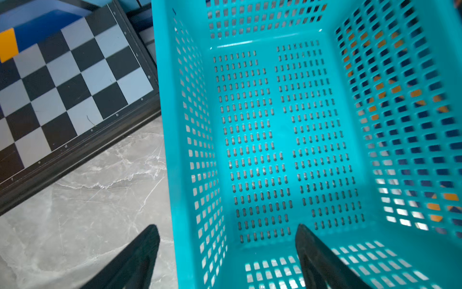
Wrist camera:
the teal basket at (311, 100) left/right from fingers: right by 4.9 inches
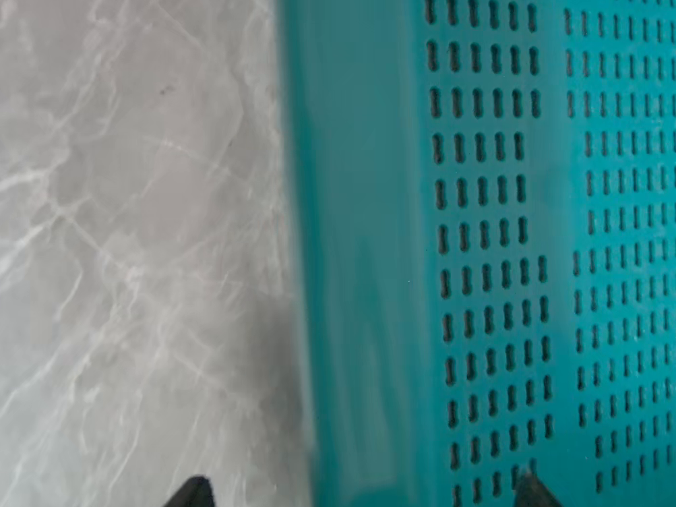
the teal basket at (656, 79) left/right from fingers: right by 5.1 inches
